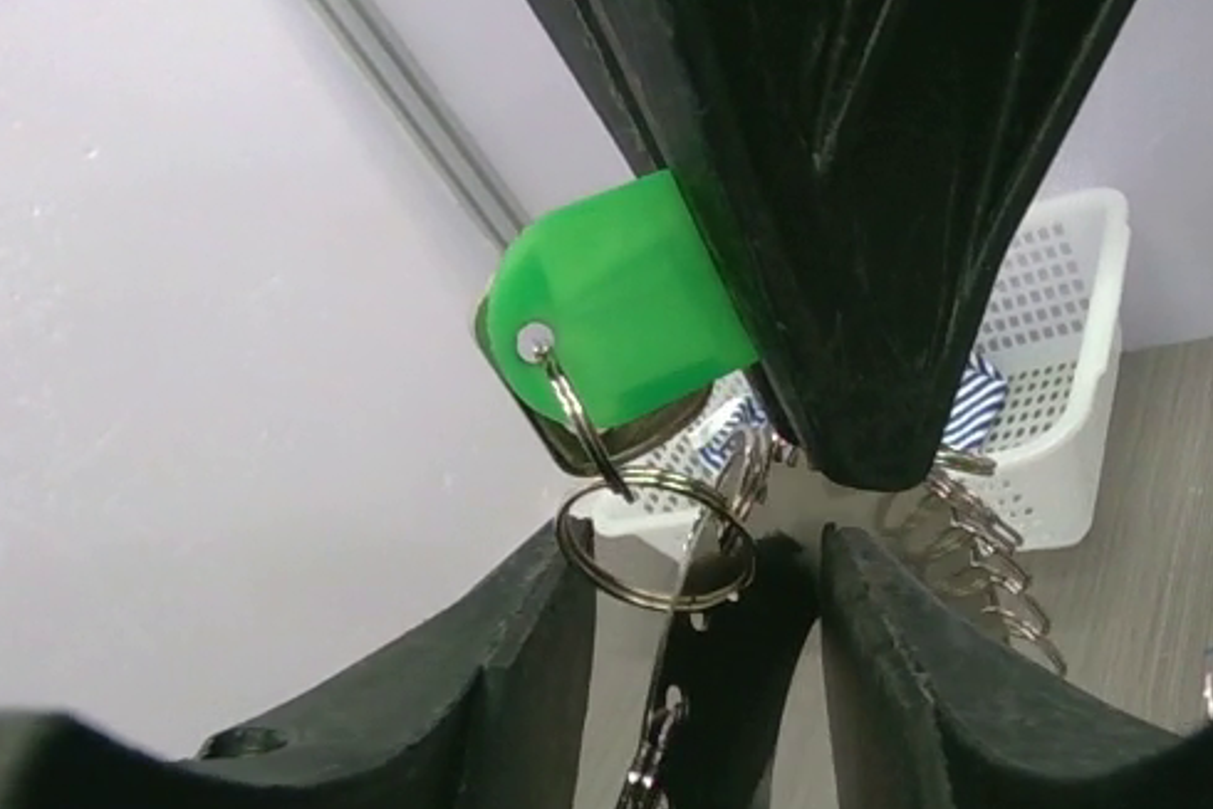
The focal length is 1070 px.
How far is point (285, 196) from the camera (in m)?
0.809
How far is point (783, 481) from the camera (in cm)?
13.3
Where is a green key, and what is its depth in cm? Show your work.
Pixel: (610, 285)
Edges: (493, 363), (710, 261)
Size in pixels = √((710 − 493)² + (363 − 261)²) = 240 px
Actual size ≈ 2.4 cm
Depth = focal length × actual size ÷ size in pixels = 1070 × 2.4 ÷ 240 = 10.7 cm
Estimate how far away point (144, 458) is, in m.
0.710
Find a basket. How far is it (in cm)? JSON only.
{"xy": [1053, 335], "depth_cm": 74.9}
